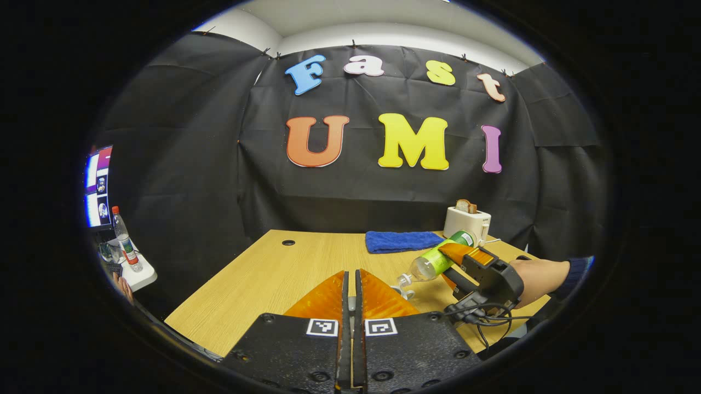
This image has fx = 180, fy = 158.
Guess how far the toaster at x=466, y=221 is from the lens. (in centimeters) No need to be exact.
55 centimeters
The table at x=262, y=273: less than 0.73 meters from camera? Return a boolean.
true
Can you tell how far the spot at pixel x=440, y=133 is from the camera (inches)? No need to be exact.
27 inches
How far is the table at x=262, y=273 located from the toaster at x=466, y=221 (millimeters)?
710 millimeters
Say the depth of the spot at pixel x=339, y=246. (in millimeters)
635 millimeters
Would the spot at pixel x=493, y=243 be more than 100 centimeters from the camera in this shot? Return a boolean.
false
